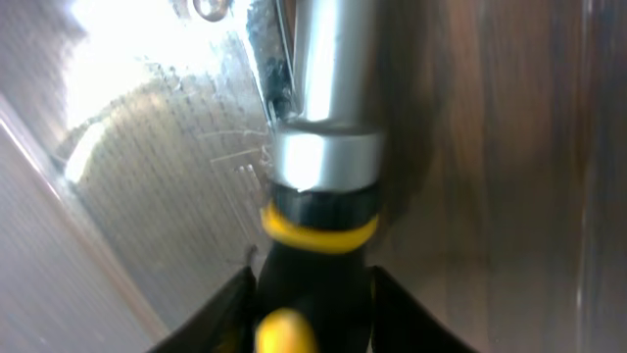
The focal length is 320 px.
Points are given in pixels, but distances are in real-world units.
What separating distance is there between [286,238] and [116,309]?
4.30 inches

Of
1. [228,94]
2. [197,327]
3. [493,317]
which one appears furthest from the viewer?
[493,317]

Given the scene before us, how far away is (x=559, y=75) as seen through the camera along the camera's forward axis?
0.077 metres

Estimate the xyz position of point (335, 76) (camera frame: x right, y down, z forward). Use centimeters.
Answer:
(0.6, -2.2, 7.1)

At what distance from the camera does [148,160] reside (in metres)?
0.102

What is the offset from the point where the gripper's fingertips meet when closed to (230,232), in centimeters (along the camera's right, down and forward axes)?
(-2.8, -1.5, 1.7)

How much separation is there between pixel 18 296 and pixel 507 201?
20.1 centimetres

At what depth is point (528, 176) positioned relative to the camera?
8.9cm

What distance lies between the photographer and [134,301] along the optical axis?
0.439ft

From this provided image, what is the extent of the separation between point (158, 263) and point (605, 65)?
150 millimetres

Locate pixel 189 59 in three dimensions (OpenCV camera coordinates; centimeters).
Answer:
(-3.3, -3.2, 8.6)

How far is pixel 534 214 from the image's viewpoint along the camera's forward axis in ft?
0.310

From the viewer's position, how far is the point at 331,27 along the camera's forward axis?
0.229ft

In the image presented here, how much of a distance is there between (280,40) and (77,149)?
7.7 cm

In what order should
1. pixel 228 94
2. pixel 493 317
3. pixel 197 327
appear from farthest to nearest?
1. pixel 493 317
2. pixel 228 94
3. pixel 197 327

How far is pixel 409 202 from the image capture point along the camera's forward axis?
3.82 inches

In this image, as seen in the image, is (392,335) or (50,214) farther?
(50,214)

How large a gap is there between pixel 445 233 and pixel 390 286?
32 millimetres

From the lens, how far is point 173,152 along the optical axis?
10.0 centimetres

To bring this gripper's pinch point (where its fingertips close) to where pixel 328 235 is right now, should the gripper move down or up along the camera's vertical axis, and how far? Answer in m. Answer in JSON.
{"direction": "up", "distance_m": 0.021}

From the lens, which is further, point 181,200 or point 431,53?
point 181,200

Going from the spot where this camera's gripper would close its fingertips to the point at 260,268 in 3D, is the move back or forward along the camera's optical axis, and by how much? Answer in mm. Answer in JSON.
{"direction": "forward", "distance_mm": 22}

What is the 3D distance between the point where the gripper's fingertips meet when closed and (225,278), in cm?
4.2

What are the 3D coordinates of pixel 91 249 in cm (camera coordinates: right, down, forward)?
(-8.6, 2.9, 12.3)

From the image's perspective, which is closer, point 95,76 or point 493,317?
point 95,76

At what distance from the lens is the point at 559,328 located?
0.374ft

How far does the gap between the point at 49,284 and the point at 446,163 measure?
6.52 inches
